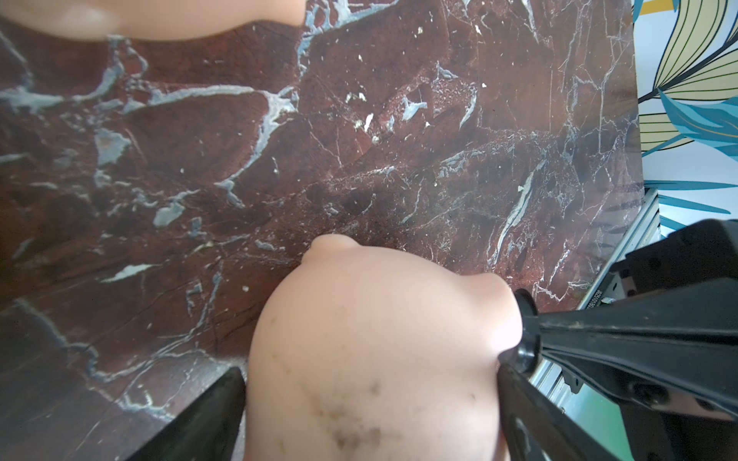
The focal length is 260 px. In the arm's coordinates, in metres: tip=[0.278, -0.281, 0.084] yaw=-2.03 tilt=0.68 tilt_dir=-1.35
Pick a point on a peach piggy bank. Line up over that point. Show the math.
Peach piggy bank: pixel (383, 335)
Going straight down, the gripper lands at: (368, 375)
Gap right in the image: about -0.004 m
Gap up in the image: about 0.021 m
Image right, in the arm's axes = (cos(yaw), sin(yaw)) = (cos(-2.03), sin(-2.03)) = (-0.443, -0.896)
Image up, in the arm's axes = (-sin(yaw), cos(yaw)) = (0.896, -0.443)
Move = gap right * image right + gap up * image up = -0.004 * (-0.443, -0.896) + 0.021 * (0.896, -0.443) = (0.021, -0.006) m
Goal = tip + move = (0.278, -0.281) + (0.021, -0.006) = (0.299, -0.287) m
Distance to move = sqrt(0.021^2 + (-0.006)^2) = 0.022 m
Already lined up (within 0.02 m)? 0.022 >= 0.02, so no
